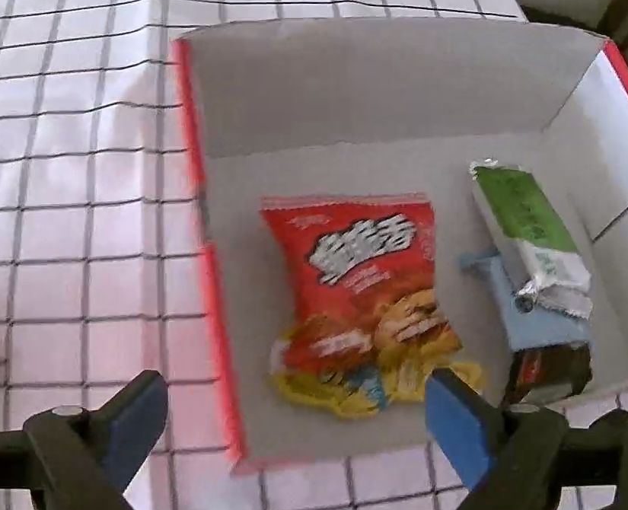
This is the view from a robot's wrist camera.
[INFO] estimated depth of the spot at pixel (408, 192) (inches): 14.6
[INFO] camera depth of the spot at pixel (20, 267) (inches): 12.2
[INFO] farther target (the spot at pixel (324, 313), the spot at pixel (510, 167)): spot at pixel (510, 167)
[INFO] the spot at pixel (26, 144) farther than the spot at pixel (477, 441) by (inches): 9.5
